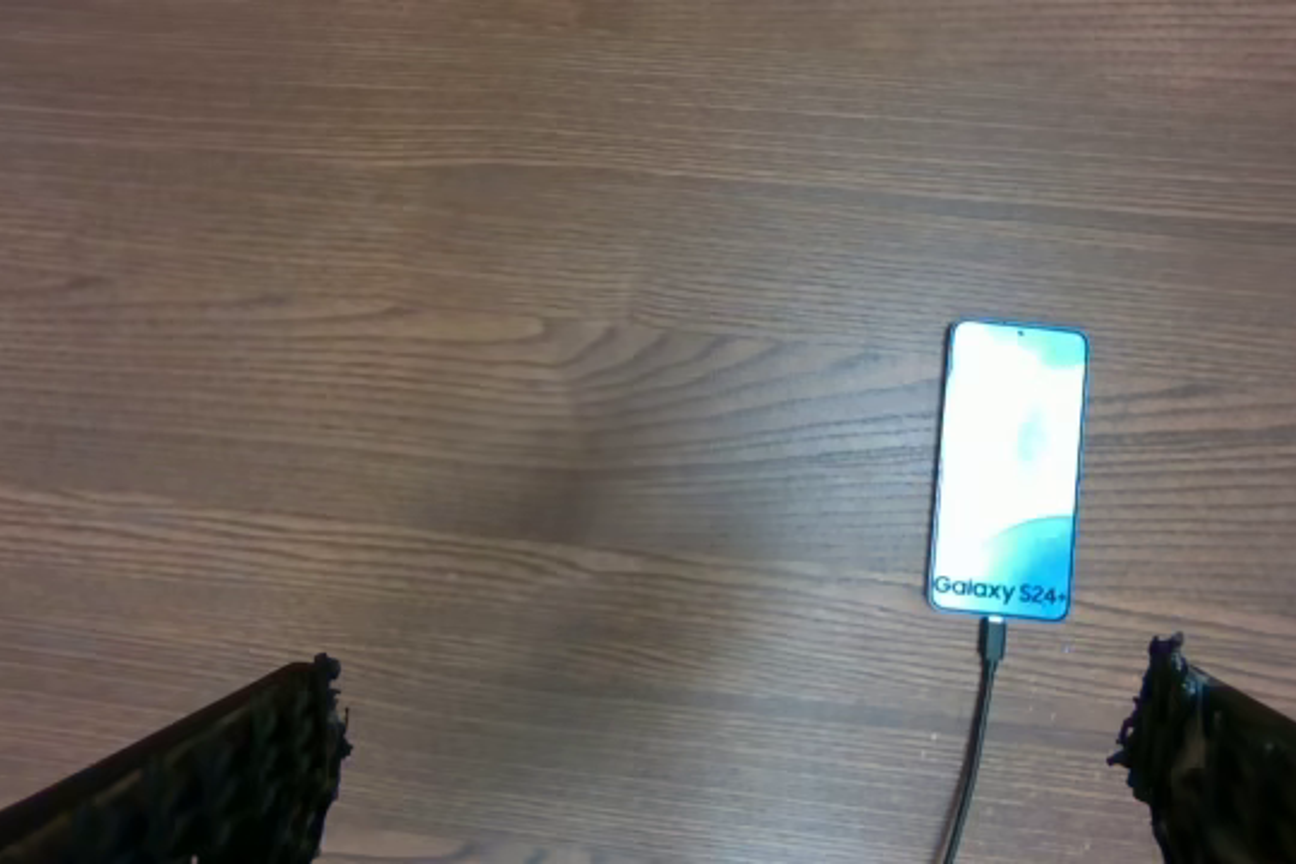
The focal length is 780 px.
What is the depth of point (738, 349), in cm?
43.2
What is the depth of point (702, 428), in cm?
42.9
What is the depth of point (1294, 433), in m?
0.425
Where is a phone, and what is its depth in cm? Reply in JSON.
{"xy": [1016, 363], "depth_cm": 42.1}
